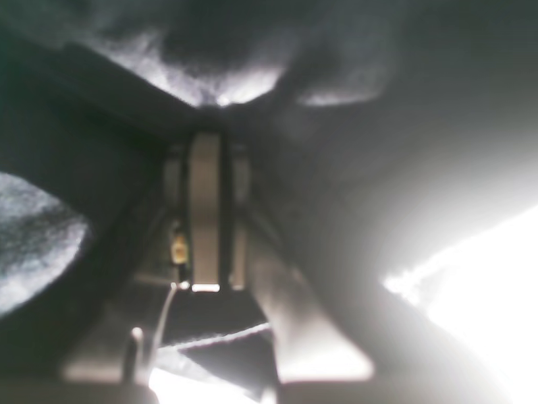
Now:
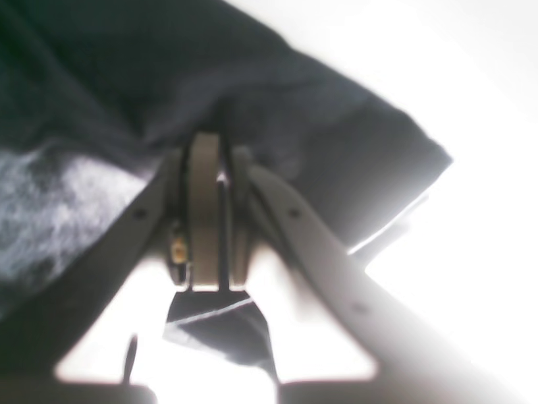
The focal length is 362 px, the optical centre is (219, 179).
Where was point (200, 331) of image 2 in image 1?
[205, 356]
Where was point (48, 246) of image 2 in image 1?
out of view
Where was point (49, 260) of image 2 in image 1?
out of view
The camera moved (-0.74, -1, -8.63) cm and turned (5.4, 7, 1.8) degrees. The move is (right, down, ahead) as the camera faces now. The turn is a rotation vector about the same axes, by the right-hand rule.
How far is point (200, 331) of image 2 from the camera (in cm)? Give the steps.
Match in image 1: (205, 356)
Lens distortion: small
Corrected for the turn = (205, 356) rotated by (-5.4, -7, -1.8) degrees = (165, 404)
Parallax in y = 404 - 331 = 73 px
Pixels from centre = 404 - 179 = 225 px
Depth = (focal length * move down - pixels from centre * move ahead) / parallax = (362 * (-1) - 225 * (-8.63)) / 73 = (-362 - (-1941.75)) / 73 = 1579.75 / 73 = 21.6 cm
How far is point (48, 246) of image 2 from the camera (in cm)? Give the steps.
Match in image 1: out of view, so can't triangulate
Depth by eye: about 18.1 cm
